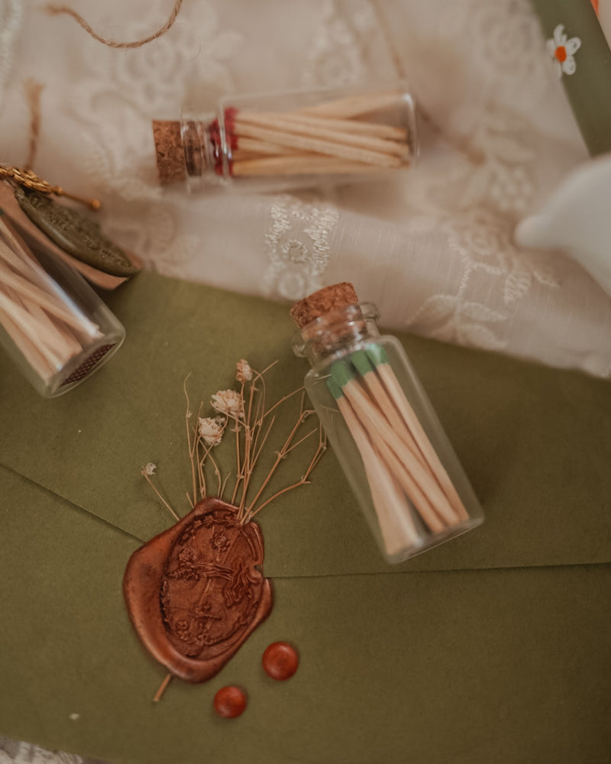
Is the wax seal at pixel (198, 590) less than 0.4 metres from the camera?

Yes

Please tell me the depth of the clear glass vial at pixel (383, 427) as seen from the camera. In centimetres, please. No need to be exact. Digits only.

18

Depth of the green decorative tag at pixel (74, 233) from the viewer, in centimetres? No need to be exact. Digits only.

20

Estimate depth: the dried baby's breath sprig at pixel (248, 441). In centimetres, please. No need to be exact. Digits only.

20

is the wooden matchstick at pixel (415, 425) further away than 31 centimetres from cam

No

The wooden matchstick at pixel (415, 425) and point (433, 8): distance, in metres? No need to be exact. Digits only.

0.11

